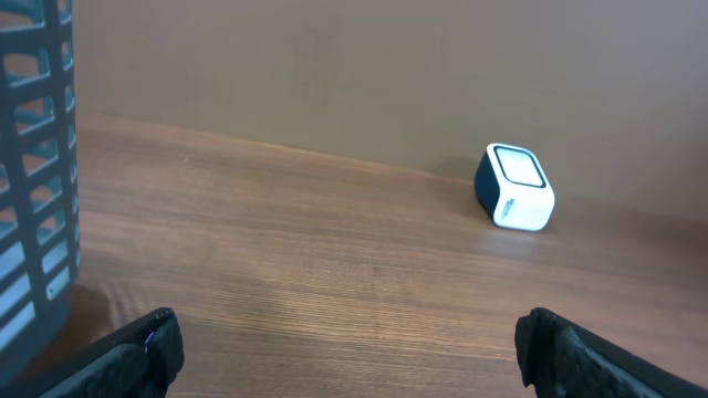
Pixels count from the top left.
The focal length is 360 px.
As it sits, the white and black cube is 84mm tall.
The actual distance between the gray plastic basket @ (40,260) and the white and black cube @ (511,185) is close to 509mm.
